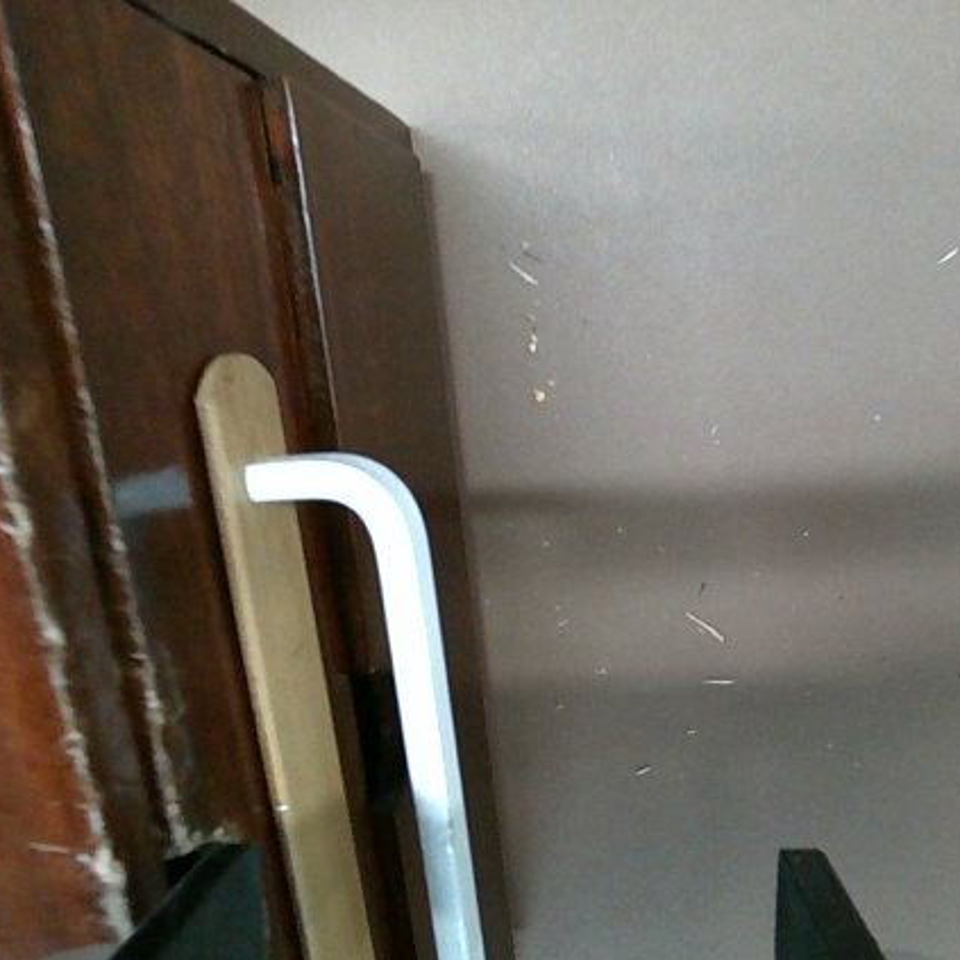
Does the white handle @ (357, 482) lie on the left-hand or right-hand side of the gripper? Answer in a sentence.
Aligning the TCP with the white handle @ (357, 482) requires a shift to the left.
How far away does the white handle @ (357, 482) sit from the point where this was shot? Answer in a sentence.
The estimated depth of the white handle @ (357, 482) from the camera is 16.5cm.
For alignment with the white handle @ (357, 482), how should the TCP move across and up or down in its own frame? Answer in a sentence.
The in-plane displacement from the gripper axis to the white handle @ (357, 482) amounts to 2.8cm to the left and 7.5cm up.
